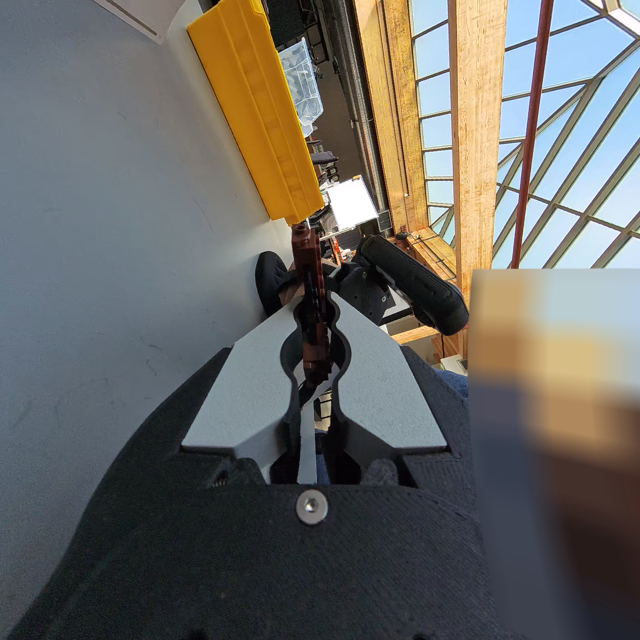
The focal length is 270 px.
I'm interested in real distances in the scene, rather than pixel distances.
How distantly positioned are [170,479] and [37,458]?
0.061 metres

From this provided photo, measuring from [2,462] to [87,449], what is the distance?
2.3 cm

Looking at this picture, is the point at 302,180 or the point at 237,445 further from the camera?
the point at 302,180

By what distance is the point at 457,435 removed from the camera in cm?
6.7

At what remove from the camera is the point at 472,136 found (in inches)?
149.52

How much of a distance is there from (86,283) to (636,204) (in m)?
6.679

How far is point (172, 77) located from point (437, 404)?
0.374m

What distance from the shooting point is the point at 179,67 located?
11.51 inches

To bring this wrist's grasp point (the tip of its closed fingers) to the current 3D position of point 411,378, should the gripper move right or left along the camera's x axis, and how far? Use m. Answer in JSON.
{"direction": "right", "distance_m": 0.029}

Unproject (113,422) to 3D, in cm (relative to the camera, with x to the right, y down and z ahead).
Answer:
(-8.4, 4.2, 10.9)

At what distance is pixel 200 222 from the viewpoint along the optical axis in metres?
0.232

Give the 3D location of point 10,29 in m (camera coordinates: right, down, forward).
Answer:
(-0.134, -0.126, 0.117)

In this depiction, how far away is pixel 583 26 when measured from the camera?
446.1 cm

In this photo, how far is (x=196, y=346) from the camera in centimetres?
17.6

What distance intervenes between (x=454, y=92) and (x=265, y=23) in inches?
178.28

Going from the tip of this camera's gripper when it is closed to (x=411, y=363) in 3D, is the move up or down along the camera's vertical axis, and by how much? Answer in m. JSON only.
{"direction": "down", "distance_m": 0.029}

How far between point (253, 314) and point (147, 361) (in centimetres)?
15.7

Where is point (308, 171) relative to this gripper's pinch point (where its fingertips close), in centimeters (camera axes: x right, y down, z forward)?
(-1.9, -23.3, 29.4)

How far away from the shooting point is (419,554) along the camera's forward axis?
44mm

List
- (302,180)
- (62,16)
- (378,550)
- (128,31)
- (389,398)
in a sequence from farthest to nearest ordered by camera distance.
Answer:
(302,180)
(128,31)
(62,16)
(389,398)
(378,550)

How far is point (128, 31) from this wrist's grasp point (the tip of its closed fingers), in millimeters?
267

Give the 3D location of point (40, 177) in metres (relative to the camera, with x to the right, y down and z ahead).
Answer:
(-0.115, -0.058, 0.110)

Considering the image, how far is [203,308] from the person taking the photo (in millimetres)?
196

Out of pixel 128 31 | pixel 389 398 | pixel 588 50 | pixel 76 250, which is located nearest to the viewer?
pixel 389 398

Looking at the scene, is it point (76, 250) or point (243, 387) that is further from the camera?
point (76, 250)

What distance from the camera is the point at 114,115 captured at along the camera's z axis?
0.544ft

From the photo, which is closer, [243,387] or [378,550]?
[378,550]
